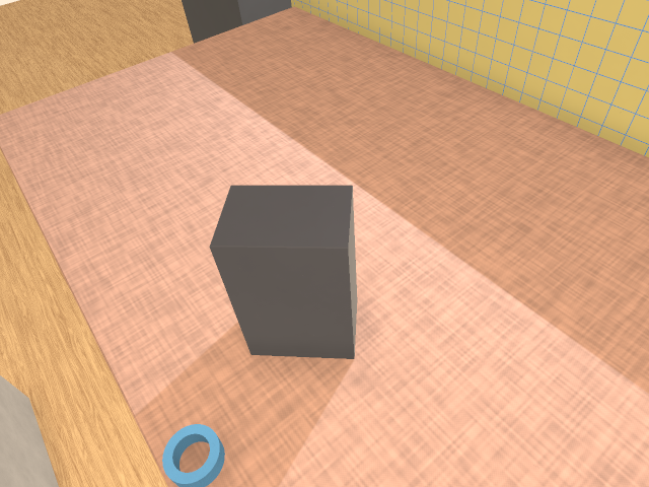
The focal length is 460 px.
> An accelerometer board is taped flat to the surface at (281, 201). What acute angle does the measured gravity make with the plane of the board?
90 degrees.
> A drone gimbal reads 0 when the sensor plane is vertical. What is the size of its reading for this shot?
47 degrees.
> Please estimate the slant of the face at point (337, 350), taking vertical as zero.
0 degrees.
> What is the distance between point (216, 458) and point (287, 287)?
16 cm.
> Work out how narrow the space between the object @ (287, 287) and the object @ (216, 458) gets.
8 cm.
